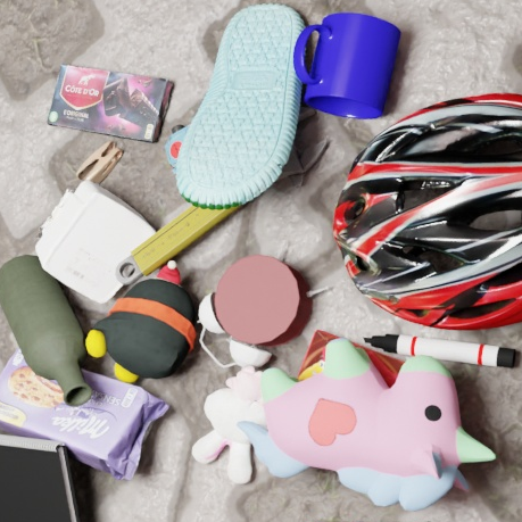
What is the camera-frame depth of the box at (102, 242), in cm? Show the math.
Opposite edges: (45, 221), (132, 279)
True span across the line of sight ≈ 11.8 cm
Span in the image = √((132 − 45)² + (279 − 221)²) = 105 px
Focal length ≈ 1040 px
Depth = focal length × true span ÷ span in the image = 1040 × 11.8 ÷ 105 = 116.9 cm
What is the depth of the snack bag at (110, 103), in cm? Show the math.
Opposite edges: (54, 91), (167, 110)
True span across the line of sight ≈ 13.4 cm
Span in the image = √((167 − 54)² + (110 − 91)²) = 115 px
Depth = focal length × true span ÷ span in the image = 1040 × 13.4 ÷ 115 = 121.2 cm
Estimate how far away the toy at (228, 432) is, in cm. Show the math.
Opposite edges: (258, 371), (234, 483)
True span across the line of sight ≈ 12.0 cm
Span in the image = √((258 − 234)² + (483 − 371)²) = 115 px
Depth = focal length × true span ÷ span in the image = 1040 × 12.0 ÷ 115 = 108.5 cm
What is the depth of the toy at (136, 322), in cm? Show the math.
Opposite edges: (91, 356), (192, 296)
True span across the line of sight ≈ 12.5 cm
Span in the image = √((192 − 91)² + (356 − 296)²) = 117 px
Depth = focal length × true span ÷ span in the image = 1040 × 12.5 ÷ 117 = 111.1 cm
